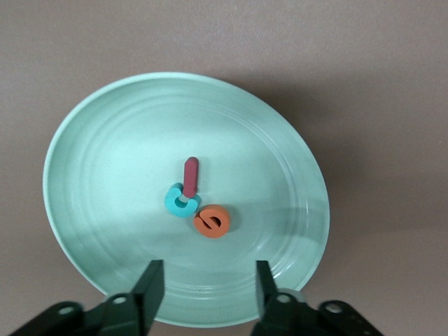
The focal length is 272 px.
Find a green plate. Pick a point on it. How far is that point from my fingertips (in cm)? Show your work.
Where the fingertips would meet: at (209, 273), depth ≈ 16.4 cm
Green plate: at (91, 183), depth ≈ 19.5 cm
Forward = object depth − fingertip depth = 19.5 − 16.4 = 3.1 cm
Right of the fingertips ≈ -8.6 cm
Down from the fingertips ≈ -5.4 cm
Distance = √(forward² + right² + down²) = √(3.1² + (-8.6)² + (-5.4)²) = 10.6 cm
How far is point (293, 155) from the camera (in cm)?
16.8
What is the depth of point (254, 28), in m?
0.16
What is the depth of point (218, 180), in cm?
18.9
